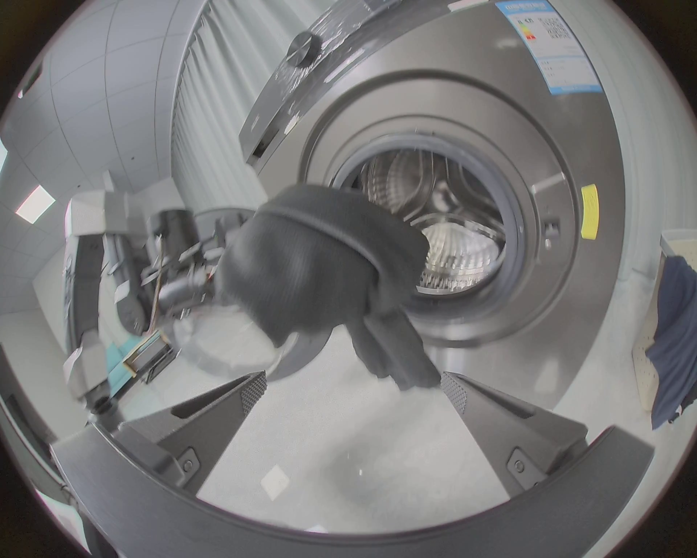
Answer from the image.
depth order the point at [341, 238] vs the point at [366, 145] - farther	the point at [366, 145]
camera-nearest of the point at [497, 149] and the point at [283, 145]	the point at [497, 149]
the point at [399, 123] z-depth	18.0 cm
